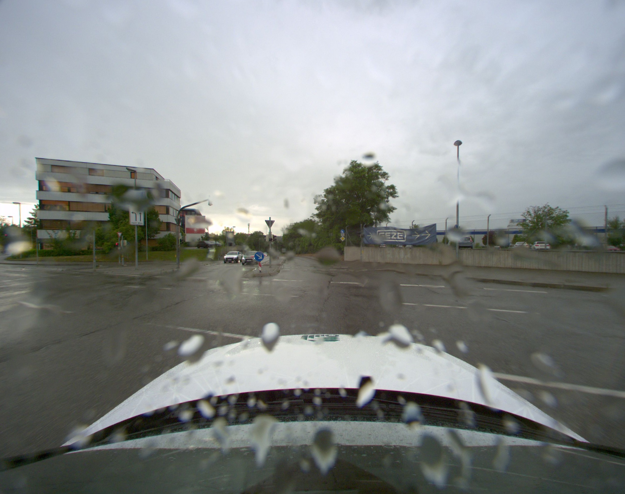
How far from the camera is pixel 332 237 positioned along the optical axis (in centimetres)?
3593

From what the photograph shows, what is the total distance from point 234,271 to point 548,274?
17263mm

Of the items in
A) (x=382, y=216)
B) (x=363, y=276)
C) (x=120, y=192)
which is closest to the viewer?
(x=363, y=276)

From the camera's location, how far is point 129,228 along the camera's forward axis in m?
33.8

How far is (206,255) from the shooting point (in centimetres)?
4276

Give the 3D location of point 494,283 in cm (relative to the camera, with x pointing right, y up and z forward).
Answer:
(728, -154, 957)

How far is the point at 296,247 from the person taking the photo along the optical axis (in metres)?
74.3

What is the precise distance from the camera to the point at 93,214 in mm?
41087

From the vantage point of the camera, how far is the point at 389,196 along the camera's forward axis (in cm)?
2638

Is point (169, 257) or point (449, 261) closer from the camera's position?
point (449, 261)

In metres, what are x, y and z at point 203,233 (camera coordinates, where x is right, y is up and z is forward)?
(-37.57, 3.96, 77.43)

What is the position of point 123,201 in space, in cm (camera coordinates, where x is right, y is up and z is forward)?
(-3162, 713, 3821)

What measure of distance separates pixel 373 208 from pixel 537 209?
57.4m

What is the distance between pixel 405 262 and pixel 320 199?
2097 cm

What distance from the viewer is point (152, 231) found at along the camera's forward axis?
39894 millimetres

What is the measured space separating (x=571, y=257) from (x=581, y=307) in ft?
27.5

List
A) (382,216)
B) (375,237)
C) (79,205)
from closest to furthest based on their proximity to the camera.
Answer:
(375,237) → (382,216) → (79,205)

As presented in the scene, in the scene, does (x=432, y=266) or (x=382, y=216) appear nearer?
(x=432, y=266)

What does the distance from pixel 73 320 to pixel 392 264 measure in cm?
1715

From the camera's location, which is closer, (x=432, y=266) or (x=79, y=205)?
(x=432, y=266)

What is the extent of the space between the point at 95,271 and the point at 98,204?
31990 mm

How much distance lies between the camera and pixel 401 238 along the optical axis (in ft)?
62.2

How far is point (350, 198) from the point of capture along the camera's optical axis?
2959 centimetres
